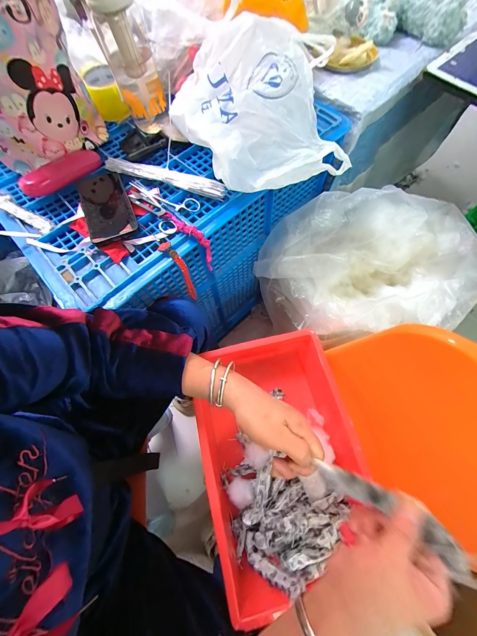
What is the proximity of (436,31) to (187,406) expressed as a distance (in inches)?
43.79

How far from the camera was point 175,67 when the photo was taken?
18.28 inches

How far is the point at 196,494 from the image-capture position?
726 millimetres

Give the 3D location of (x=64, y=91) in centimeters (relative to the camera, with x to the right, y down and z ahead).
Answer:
(-29.0, -37.8, 40.2)

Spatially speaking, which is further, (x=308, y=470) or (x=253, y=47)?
(x=253, y=47)

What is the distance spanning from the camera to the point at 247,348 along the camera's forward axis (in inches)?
17.45

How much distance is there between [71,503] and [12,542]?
0.044 m

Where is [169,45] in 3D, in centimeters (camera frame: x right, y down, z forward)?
(-12.2, -48.5, 42.8)

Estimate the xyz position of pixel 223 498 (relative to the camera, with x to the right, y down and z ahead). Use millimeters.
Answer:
(-25, 301, 401)

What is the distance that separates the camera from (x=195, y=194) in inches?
17.05

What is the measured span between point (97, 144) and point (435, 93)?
0.878m

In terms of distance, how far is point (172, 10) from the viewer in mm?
387

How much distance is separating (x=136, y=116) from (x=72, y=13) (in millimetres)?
231

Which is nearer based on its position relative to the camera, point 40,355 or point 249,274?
point 40,355

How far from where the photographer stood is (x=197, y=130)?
355mm

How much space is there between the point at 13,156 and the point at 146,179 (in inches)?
9.84

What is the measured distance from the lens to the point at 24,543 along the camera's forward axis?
20.9cm

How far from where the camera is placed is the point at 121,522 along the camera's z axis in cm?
36.3

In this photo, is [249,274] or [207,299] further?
[249,274]

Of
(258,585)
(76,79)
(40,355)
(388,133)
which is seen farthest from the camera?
(388,133)

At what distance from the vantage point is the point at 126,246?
40.7cm

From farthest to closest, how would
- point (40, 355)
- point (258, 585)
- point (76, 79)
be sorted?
point (76, 79) > point (258, 585) > point (40, 355)

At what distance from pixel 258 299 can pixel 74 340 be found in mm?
625
